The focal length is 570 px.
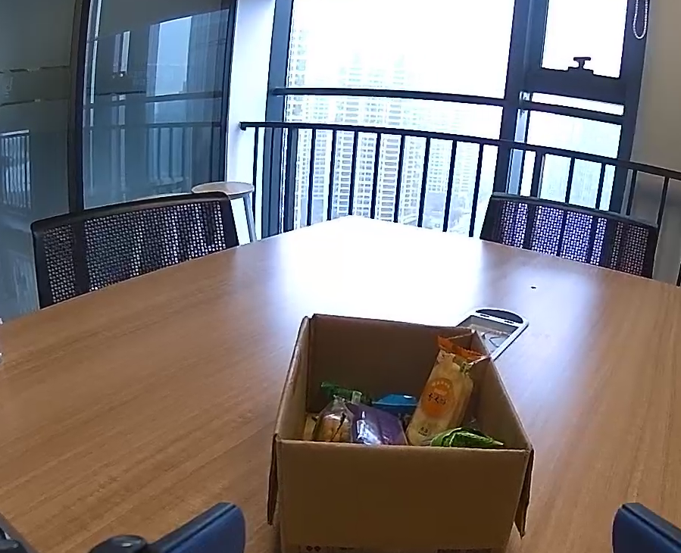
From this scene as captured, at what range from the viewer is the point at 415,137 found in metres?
2.287

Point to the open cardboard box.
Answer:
(399, 496)

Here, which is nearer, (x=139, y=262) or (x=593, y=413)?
(x=593, y=413)

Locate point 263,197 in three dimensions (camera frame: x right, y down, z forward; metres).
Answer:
(-0.395, -0.405, 2.837)

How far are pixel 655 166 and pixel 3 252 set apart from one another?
2455mm

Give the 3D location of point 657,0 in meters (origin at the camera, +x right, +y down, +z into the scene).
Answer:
(1.107, -1.100, 1.696)

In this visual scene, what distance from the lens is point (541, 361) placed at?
68.0cm

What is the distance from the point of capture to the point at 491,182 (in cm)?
220.2

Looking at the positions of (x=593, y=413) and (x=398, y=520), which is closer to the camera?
(x=398, y=520)

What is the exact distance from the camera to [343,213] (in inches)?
100.78

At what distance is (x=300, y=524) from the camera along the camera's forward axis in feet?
1.067

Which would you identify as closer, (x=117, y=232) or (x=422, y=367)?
(x=422, y=367)

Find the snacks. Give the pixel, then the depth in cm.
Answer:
(398, 407), 46.7 cm

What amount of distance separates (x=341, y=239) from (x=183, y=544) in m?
1.158

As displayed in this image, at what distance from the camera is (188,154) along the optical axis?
8.650 feet

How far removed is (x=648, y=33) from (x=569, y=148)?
57.7 centimetres

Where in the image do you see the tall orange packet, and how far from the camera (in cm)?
(441,398), 43.7 cm

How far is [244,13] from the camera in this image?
2.575m

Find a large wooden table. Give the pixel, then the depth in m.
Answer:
(626, 398), 0.587 m

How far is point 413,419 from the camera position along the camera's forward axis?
1.462 feet

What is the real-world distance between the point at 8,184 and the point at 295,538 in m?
2.068
